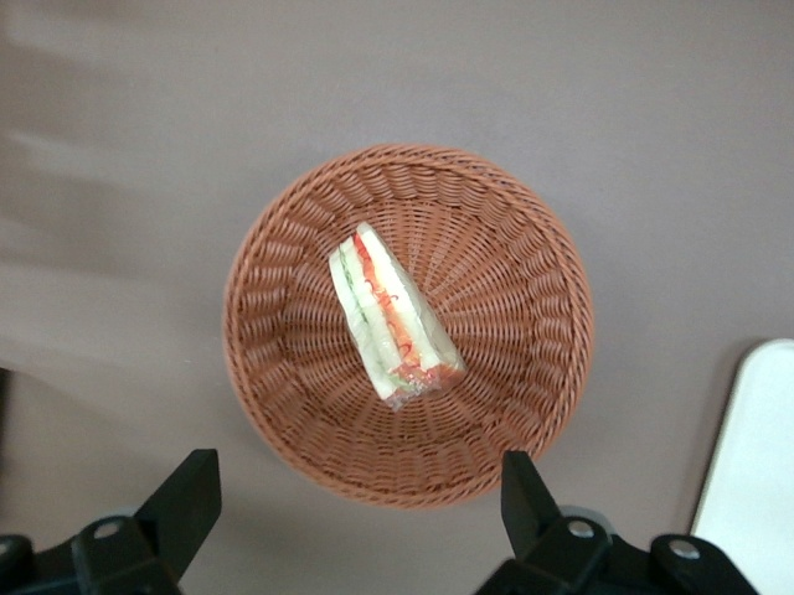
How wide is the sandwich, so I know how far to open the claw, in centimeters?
~5.7cm
